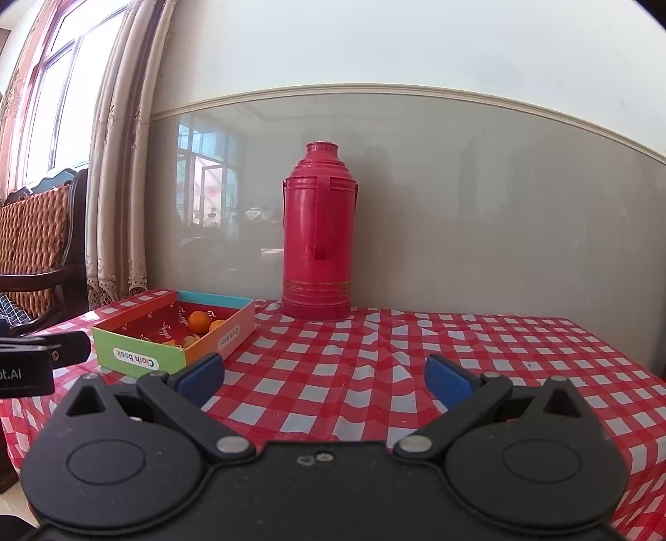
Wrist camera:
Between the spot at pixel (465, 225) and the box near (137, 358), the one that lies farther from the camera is the spot at pixel (465, 225).
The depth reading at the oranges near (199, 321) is 497 mm.
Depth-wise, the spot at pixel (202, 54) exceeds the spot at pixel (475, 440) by 686 mm.
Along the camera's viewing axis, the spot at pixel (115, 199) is 713 mm out.
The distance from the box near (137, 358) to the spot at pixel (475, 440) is 381 mm.
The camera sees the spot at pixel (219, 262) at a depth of 815 mm.
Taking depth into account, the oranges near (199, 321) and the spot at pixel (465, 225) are 617 mm apart.
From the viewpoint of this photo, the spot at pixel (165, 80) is 775 mm away.
